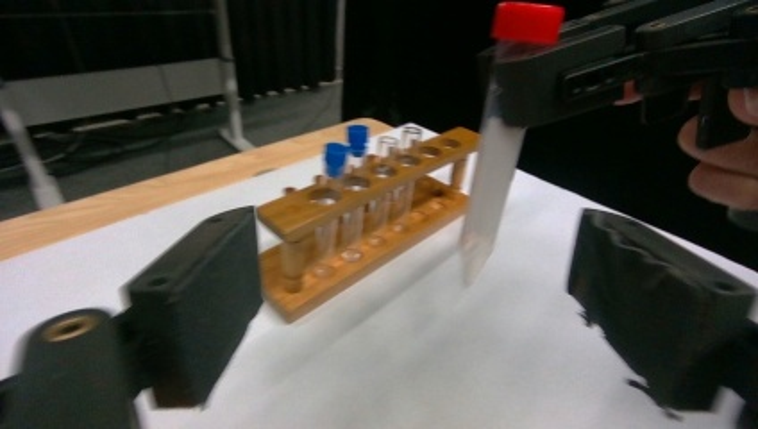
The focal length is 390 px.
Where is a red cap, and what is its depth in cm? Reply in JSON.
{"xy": [528, 22], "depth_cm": 12.1}
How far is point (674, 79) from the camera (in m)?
0.118
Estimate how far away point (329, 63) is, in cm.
257.3
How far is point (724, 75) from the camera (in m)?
0.110
